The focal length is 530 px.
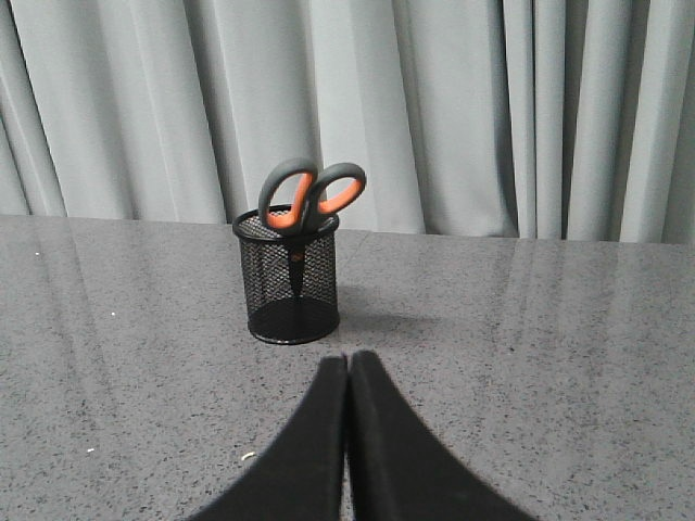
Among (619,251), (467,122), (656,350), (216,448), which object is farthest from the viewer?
(467,122)

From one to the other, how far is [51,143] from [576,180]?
731mm

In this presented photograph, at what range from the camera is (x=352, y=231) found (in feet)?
2.313

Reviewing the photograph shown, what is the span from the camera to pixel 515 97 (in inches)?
24.24

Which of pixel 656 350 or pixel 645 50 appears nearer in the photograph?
pixel 656 350

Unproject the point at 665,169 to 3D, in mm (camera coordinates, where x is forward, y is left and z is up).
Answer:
(600, -350, 89)

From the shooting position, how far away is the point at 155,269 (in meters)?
0.620

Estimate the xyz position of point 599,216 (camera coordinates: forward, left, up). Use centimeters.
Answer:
(64.4, -29.8, 3.9)

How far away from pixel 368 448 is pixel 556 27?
61.0 centimetres

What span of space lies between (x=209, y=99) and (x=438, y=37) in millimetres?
318

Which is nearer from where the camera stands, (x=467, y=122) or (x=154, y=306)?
(x=154, y=306)

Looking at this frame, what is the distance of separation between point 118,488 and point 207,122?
1.755 feet

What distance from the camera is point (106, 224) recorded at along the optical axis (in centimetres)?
79.7

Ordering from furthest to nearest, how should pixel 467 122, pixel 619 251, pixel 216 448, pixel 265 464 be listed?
pixel 467 122
pixel 619 251
pixel 216 448
pixel 265 464

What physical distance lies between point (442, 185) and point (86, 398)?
480mm

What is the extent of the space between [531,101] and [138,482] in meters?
0.541

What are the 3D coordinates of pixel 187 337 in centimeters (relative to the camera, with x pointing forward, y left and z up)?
(47.1, 14.5, -7.8)

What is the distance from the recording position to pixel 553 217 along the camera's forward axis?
0.649m

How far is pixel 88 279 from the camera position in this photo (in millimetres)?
603

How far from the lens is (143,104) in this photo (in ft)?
2.492

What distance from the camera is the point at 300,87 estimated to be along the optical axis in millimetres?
697

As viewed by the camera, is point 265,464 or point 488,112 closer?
point 265,464

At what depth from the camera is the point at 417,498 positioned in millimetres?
64
